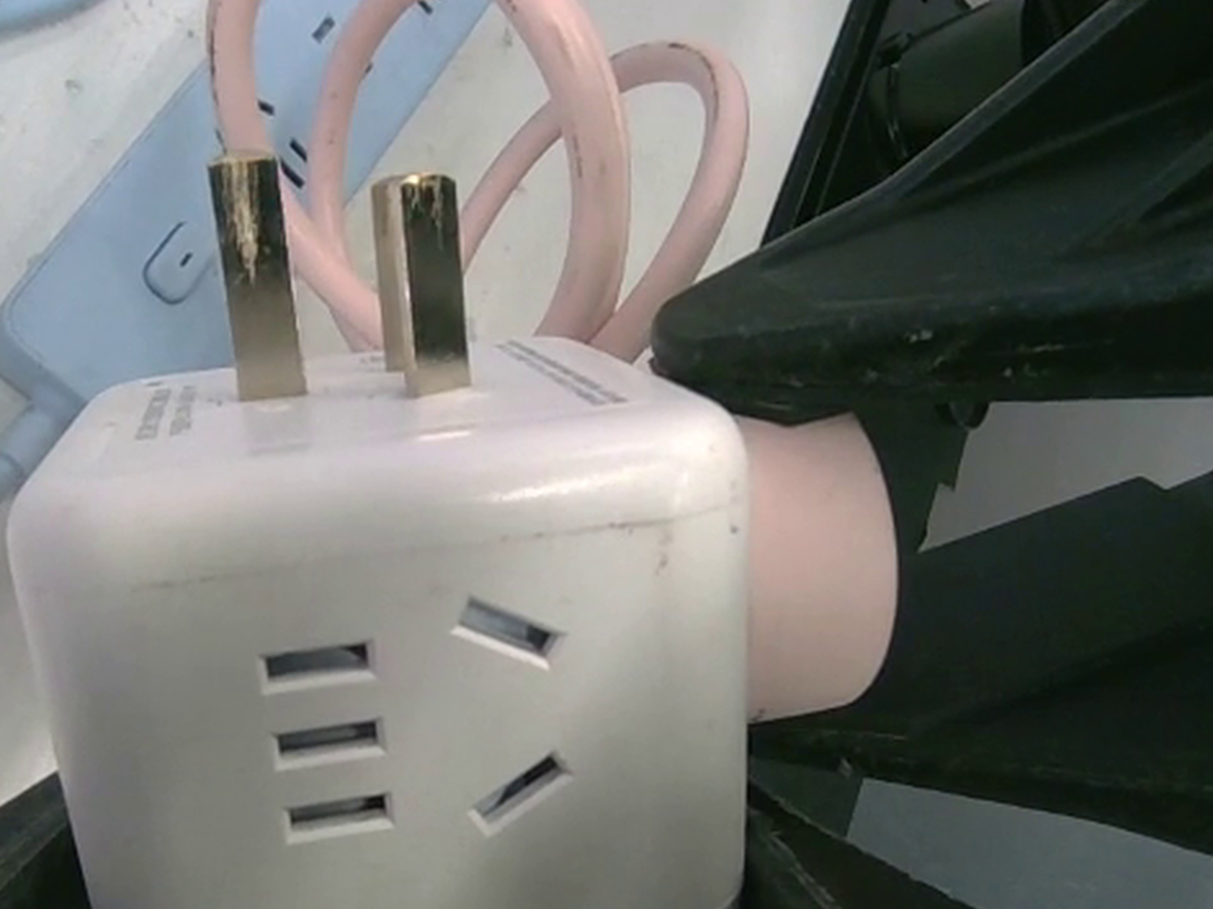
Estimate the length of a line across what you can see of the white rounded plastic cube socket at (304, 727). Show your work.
Real span ≈ 5.3 cm
Edge pixels: (63, 771), (744, 647)
Apparent span = √((744 − 63)² + (771 − 647)²) = 692 px
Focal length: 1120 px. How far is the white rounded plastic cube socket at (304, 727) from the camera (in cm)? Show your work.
Depth = focal length × real span / apparent span = 1120 × 5.3 / 692 = 8.6 cm
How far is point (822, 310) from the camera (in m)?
0.097
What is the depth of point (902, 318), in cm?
9.1
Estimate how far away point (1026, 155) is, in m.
0.105
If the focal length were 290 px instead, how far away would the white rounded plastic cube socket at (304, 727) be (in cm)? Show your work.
Depth = focal length × real span / apparent span = 290 × 5.3 / 692 = 2.2 cm
